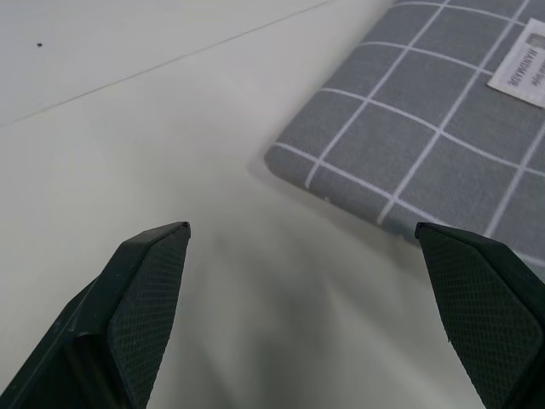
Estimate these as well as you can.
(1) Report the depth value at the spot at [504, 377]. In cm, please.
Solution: It's 6.4 cm away.
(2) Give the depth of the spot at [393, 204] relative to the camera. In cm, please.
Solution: The depth is 13.0 cm.
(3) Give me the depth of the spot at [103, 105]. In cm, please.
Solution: That's 19.2 cm.
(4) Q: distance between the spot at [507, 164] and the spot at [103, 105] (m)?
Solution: ~0.204 m
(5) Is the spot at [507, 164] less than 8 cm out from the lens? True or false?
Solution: false
